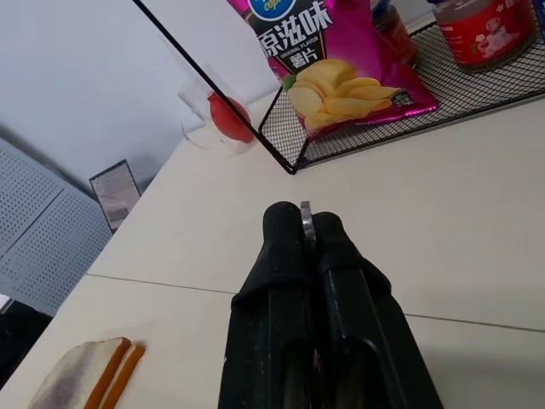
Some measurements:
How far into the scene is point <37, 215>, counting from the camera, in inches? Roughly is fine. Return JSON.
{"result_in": 54}
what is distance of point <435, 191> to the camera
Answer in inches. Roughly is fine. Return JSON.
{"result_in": 9}
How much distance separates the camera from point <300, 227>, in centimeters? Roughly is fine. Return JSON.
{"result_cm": 9}
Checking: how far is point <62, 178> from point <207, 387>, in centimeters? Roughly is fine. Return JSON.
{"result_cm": 147}
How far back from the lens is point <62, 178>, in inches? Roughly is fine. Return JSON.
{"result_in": 56}
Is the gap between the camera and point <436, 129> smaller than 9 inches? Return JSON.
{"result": false}
